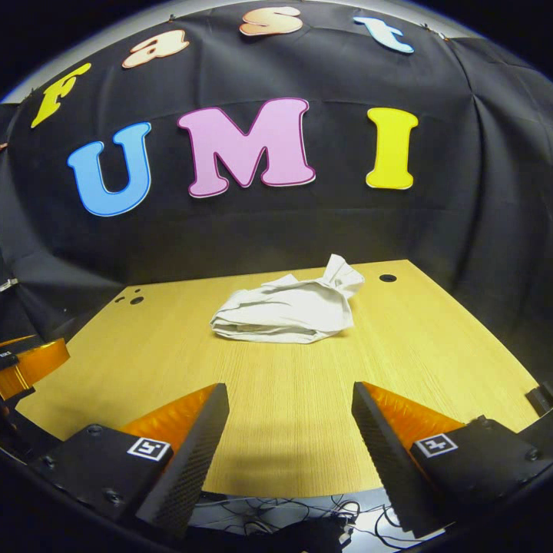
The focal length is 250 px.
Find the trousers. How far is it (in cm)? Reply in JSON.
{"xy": [286, 311], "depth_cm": 54.3}
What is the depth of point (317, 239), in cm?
77.9
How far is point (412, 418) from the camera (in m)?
0.091
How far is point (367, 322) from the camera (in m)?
0.547
